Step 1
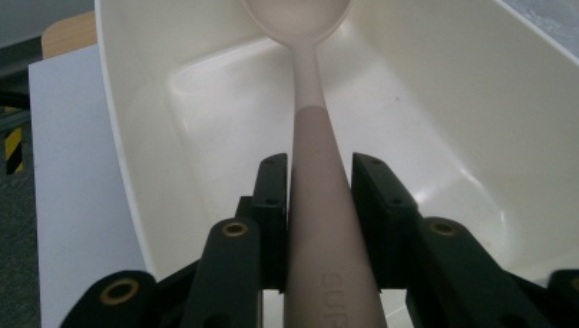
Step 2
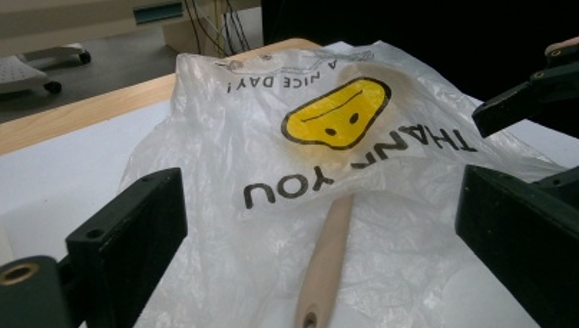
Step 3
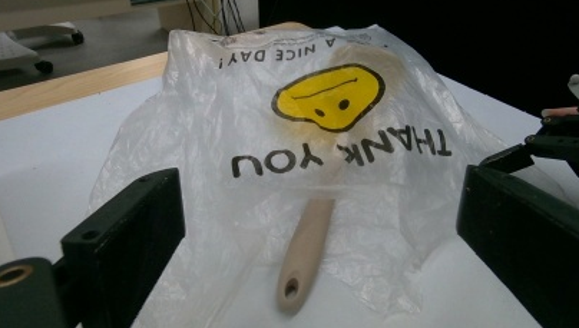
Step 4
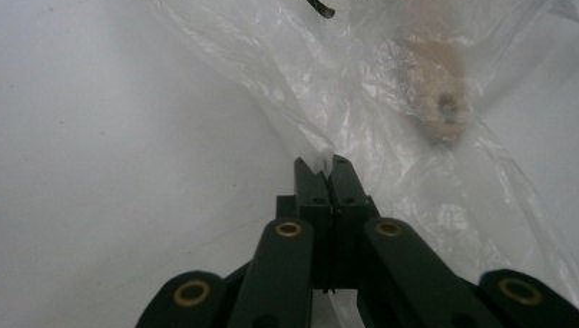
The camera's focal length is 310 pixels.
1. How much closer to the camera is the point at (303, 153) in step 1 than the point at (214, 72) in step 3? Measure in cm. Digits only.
24.7
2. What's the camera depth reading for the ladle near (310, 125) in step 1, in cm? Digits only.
12.0
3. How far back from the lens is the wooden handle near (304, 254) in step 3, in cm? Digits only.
21.2
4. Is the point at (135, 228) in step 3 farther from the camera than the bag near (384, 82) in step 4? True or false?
false
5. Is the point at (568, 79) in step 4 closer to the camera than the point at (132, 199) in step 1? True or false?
false
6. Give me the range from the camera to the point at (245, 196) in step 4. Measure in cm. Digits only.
11.3
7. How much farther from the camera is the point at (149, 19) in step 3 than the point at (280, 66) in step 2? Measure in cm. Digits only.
155.8
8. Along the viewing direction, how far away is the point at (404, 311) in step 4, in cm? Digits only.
5.4
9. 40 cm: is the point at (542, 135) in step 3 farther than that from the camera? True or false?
false
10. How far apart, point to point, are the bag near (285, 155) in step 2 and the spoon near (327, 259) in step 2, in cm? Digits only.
11.0
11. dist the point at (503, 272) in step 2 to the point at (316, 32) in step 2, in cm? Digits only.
130.5
